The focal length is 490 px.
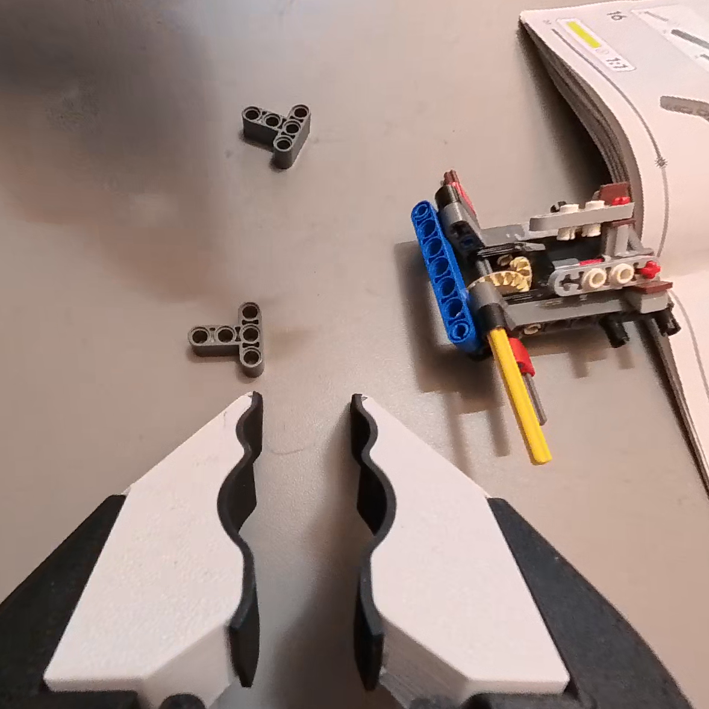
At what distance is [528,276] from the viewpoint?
16.6cm

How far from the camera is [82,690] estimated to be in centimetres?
5.1

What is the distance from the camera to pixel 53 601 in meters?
0.062

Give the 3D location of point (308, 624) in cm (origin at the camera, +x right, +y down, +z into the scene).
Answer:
(-1.3, 7.7, 12.5)

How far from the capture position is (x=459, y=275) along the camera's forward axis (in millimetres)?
159

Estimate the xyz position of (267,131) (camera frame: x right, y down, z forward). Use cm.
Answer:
(-3.4, -7.8, 19.4)

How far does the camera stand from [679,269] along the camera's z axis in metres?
0.188

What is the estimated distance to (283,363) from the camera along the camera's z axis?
6.31 inches

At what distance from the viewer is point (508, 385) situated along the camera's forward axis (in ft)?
0.438

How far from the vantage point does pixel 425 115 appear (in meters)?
0.214

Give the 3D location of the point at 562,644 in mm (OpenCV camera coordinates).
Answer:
(28, 41, 64)

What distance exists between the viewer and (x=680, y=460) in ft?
0.526

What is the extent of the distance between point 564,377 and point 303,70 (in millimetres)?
158
